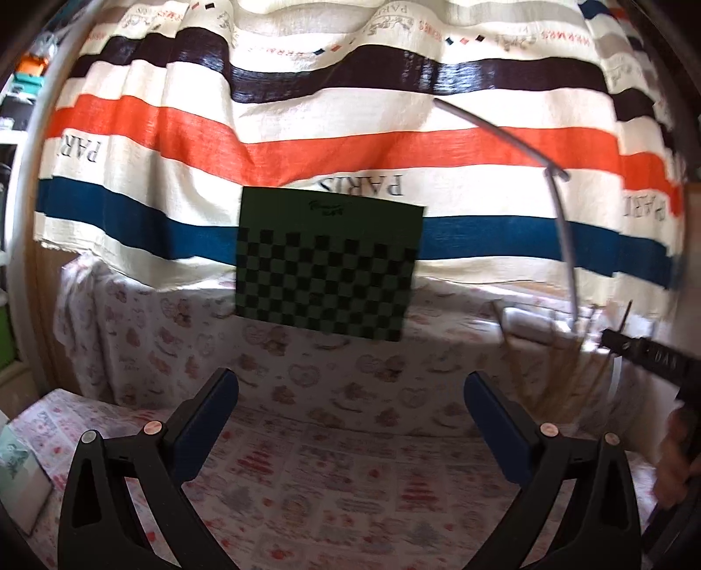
### Width across the green checkered box, please.
(a) 6.7 inches
(b) 9.8 inches
(c) 4.6 inches
(a) 6.7 inches

### Which object, the floral tablecloth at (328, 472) or the striped cloth, has more distance to the camera?
(a) the floral tablecloth
(b) the striped cloth
(b) the striped cloth

### Distance between the green checkered box at (324, 263) and the floral tablecloth please
(a) 2.5 inches
(b) 1.3 inches
(c) 4.6 inches
(d) 8.6 inches
(d) 8.6 inches

